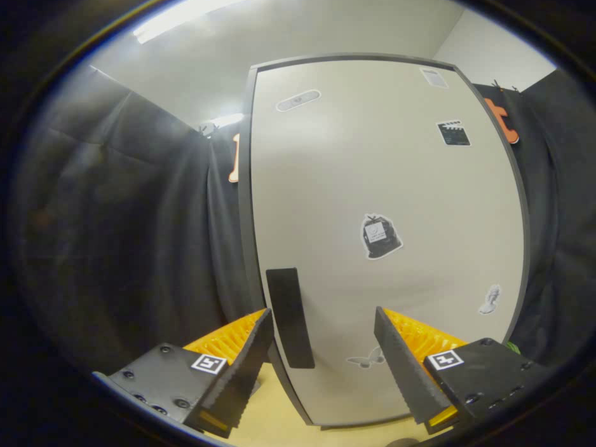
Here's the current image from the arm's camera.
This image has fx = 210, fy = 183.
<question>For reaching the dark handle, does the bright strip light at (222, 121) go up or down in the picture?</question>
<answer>down</answer>
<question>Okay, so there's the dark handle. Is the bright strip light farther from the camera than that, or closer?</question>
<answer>farther</answer>
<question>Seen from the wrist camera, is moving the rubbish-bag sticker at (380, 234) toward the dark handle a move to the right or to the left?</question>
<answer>left</answer>
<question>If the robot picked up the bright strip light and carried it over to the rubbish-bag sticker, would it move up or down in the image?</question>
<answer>down</answer>
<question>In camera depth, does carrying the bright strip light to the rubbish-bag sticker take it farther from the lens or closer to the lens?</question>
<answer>closer</answer>
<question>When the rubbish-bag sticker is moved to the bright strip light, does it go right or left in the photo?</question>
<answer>left</answer>
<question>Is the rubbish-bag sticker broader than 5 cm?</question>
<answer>no</answer>
